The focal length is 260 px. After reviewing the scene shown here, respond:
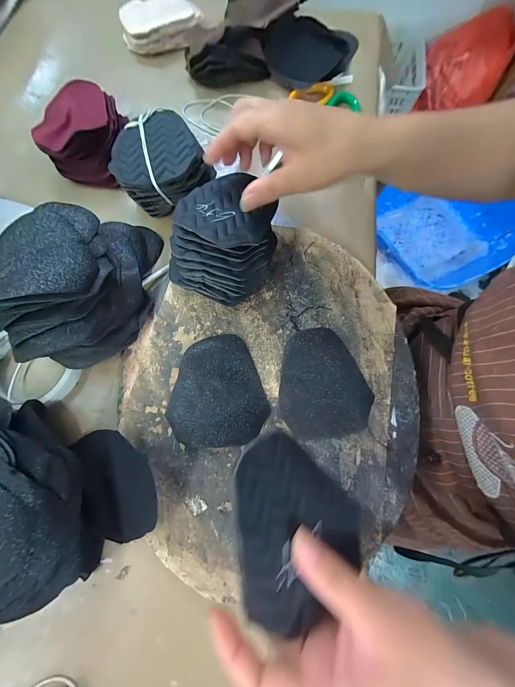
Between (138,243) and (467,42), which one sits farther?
(467,42)

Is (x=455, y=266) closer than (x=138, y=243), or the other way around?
(x=138, y=243)

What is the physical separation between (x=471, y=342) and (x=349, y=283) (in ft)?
0.41

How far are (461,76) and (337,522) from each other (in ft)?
4.81

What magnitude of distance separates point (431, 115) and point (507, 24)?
127.6 centimetres

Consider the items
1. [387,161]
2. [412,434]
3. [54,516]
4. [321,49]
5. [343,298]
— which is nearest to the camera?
[54,516]

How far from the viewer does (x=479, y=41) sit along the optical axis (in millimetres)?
881

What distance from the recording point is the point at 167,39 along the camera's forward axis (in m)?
0.38

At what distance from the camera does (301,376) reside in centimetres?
26.0

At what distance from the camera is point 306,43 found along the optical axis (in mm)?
377

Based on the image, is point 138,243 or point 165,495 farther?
point 138,243

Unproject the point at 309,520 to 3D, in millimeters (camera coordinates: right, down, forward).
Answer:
(33, 113, 168)

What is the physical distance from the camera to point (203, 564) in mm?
217

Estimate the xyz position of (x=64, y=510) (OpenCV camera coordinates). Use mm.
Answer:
(-147, 127, 200)

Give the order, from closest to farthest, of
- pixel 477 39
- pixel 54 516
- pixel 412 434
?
pixel 54 516 < pixel 412 434 < pixel 477 39

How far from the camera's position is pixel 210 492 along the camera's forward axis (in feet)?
0.77

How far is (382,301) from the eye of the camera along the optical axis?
285 millimetres

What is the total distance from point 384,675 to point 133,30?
0.71 metres

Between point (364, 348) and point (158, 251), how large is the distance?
0.26 metres

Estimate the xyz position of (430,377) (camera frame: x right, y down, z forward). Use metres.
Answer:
(0.194, 0.038, 0.294)

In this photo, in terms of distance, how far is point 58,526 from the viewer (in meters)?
0.19

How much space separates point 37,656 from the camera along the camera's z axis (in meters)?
0.21

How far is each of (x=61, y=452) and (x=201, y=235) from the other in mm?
211
